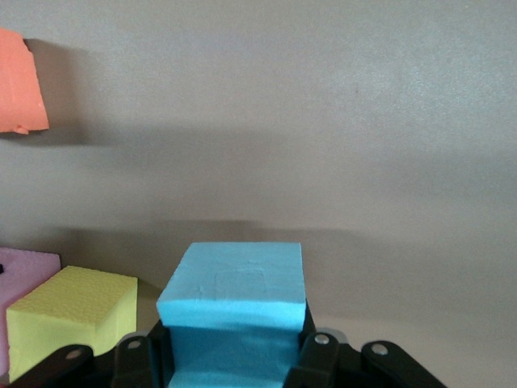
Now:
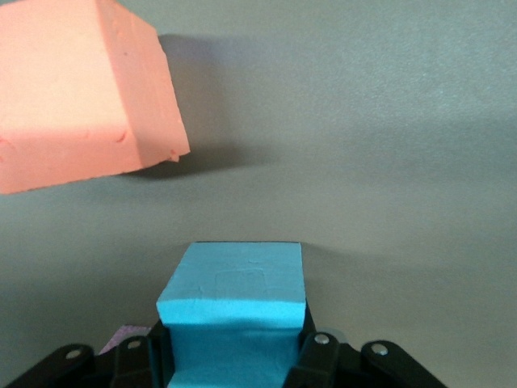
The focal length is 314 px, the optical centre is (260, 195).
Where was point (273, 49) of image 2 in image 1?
[110, 63]
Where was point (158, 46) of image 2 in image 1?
[22, 47]
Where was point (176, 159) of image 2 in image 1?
[23, 132]
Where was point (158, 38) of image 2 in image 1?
[24, 41]
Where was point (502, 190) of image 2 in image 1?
[265, 188]
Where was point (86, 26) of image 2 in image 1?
out of view
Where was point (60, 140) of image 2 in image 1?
out of view
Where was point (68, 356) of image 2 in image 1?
on the gripper
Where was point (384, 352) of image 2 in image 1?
on the gripper
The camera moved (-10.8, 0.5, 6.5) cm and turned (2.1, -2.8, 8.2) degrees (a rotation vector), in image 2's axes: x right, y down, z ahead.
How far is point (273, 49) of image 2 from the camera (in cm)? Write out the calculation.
Match in image 1: (110, 63)
Lens distortion: small
With the camera's turn undone = (110, 63) rotated by (-2.1, 2.8, -8.2) degrees = (114, 100)
Shift in x = 114 − 273 = -159 px
Pixels from centre = 114 − 260 = -146 px
Depth = (focal length × move right − pixels from centre × move ahead) / shift = (314 × (-10.8) − (-146) × 6.5) / (-159) = (-3391.2 − (-949)) / (-159) = -2442.2 / (-159) = 15.4 cm
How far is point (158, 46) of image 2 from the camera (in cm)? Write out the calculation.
Match in image 1: (22, 47)
Lens distortion: small
With the camera's turn undone = (22, 47) rotated by (-2.1, 2.8, -8.2) degrees = (32, 98)
Shift in x = 32 − 158 = -126 px
Pixels from centre = 32 − 260 = -228 px
Depth = (focal length × move right − pixels from centre × move ahead) / shift = (314 × (-10.8) − (-228) × 6.5) / (-126) = (-3391.2 − (-1482)) / (-126) = -1909.2 / (-126) = 15.2 cm
